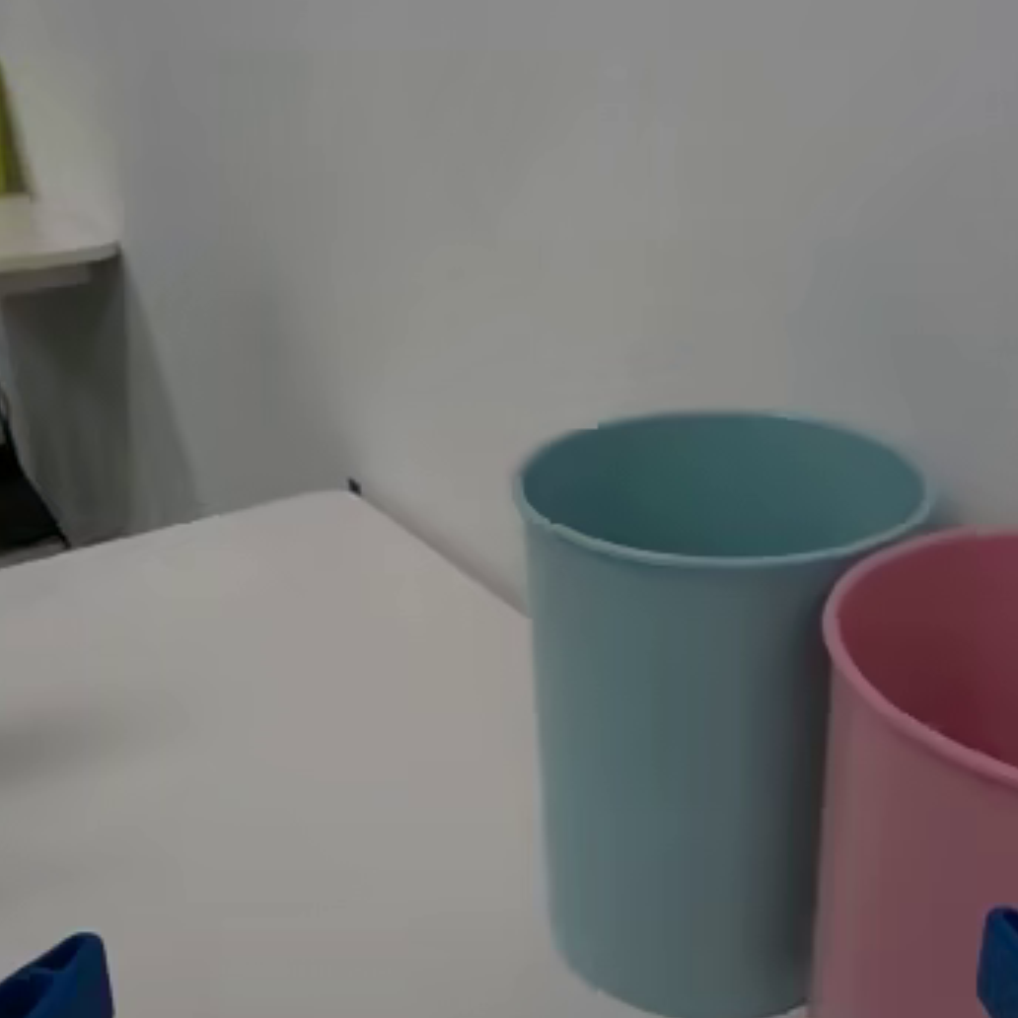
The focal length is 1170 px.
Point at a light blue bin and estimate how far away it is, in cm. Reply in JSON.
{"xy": [676, 608], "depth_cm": 39.9}
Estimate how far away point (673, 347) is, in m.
0.614
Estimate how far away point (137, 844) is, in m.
0.619
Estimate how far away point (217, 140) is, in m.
1.112
